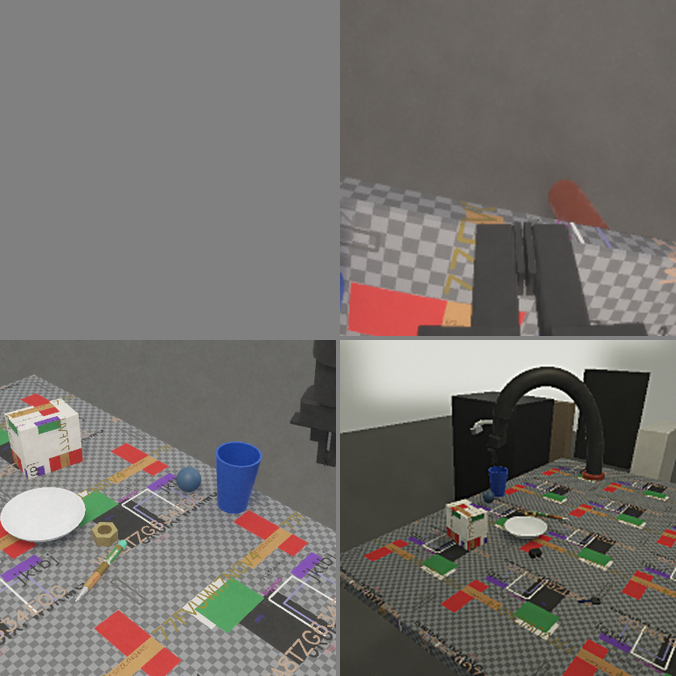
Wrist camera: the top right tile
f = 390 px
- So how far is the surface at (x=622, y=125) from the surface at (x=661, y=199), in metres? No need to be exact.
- Approximately 0.26 m.
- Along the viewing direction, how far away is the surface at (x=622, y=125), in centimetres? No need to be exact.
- Approximately 98 cm.
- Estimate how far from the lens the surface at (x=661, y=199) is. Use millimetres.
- Approximately 1068 mm.
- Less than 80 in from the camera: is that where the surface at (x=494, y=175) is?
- Yes.
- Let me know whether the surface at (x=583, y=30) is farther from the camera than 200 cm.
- No.
